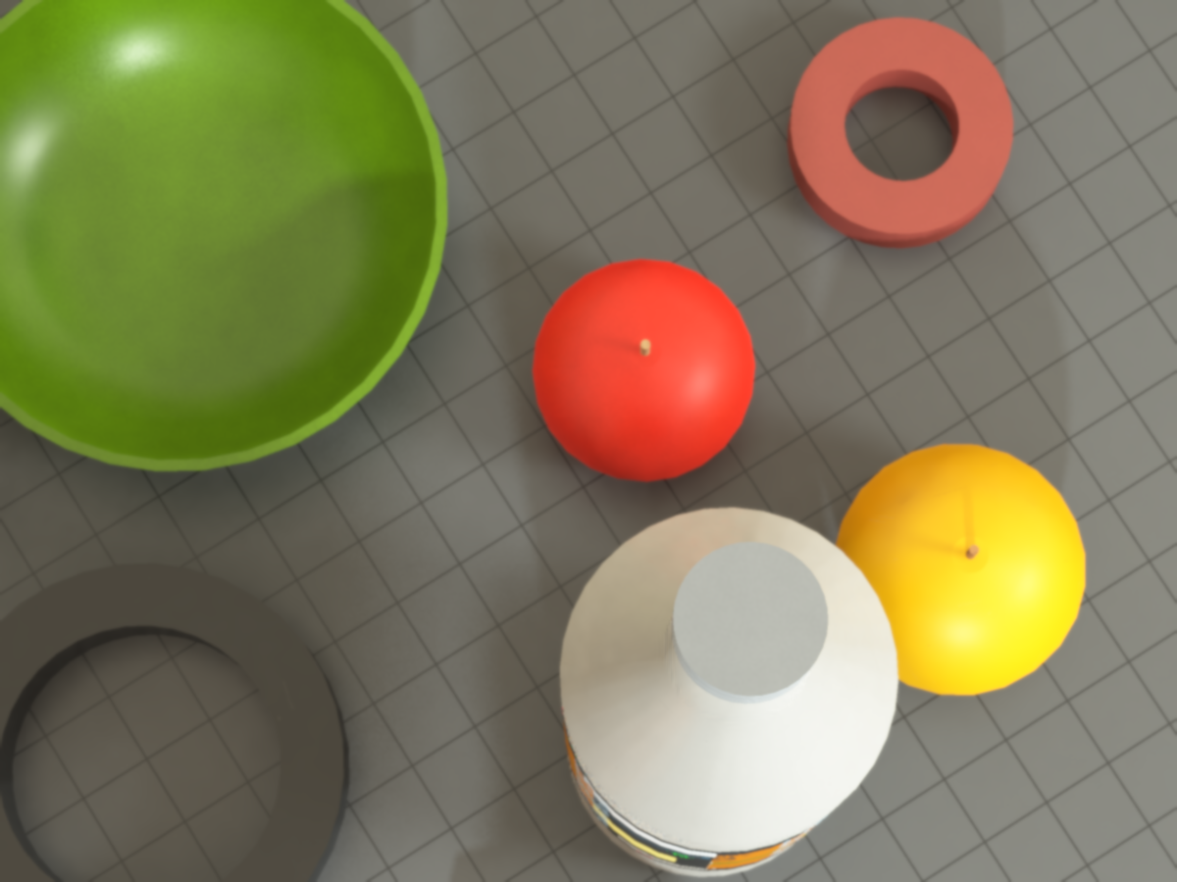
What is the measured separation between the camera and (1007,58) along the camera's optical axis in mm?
1018

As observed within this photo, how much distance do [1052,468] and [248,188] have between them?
0.784 ft

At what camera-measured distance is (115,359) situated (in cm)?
100.0

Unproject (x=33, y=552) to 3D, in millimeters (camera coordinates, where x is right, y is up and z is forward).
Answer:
(-154, -31, 996)

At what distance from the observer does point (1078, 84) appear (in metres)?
1.017

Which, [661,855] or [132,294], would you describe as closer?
[661,855]

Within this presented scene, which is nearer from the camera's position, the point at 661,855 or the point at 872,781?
the point at 661,855

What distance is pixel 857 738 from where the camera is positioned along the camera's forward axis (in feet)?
2.584

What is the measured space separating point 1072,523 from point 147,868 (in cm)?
26.9

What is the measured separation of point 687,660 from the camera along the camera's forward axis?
68.9cm

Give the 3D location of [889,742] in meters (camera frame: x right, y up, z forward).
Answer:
(0.083, -0.083, 0.988)

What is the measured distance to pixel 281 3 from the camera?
0.992 m

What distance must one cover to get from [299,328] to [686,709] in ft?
0.929

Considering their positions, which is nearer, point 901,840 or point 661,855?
point 661,855

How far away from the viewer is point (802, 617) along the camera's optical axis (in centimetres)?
69.1

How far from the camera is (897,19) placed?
100.1cm

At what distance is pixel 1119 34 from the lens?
3.345 feet

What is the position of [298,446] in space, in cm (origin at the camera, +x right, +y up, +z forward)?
(-8.1, -0.2, 100.1)

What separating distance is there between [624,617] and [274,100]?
0.285 m

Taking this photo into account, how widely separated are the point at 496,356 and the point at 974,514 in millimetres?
151

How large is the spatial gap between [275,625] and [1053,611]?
209mm
